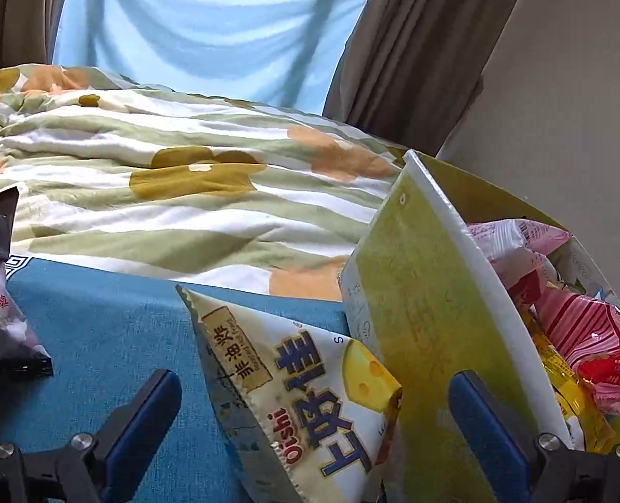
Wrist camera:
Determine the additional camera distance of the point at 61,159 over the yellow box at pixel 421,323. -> 0.394 m
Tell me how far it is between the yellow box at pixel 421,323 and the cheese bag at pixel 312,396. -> 0.066 m
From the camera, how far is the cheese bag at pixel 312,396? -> 0.109 m
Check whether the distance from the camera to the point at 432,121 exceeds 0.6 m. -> Yes
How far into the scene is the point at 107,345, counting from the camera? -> 0.165 m
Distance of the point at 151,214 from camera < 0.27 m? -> No
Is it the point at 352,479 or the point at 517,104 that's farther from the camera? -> The point at 517,104
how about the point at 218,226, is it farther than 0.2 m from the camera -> Yes
